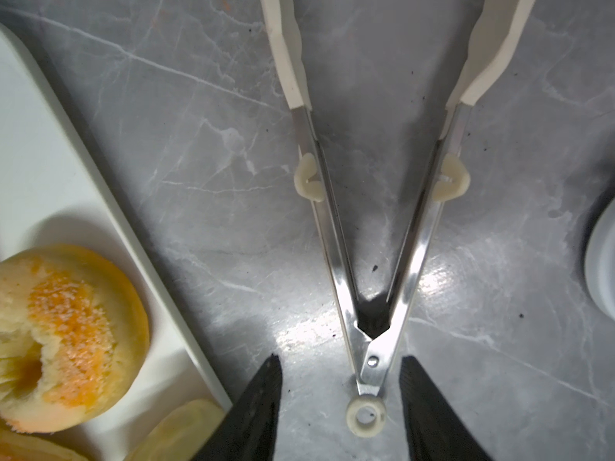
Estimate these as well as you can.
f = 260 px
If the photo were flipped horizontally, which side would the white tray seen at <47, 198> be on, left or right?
Right
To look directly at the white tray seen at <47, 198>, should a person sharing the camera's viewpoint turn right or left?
Left
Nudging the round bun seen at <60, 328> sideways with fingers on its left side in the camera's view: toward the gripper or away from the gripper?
Toward the gripper
